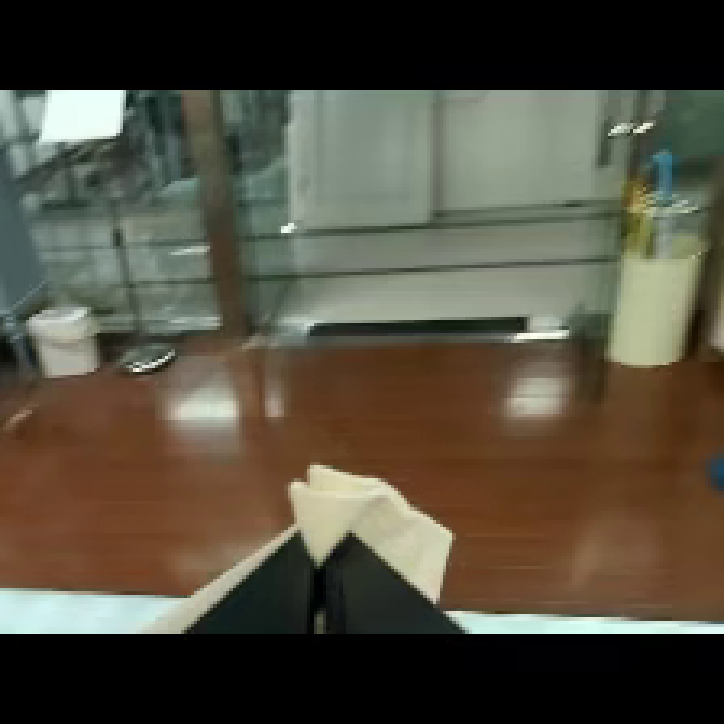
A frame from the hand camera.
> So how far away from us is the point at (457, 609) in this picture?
Around 84 cm.
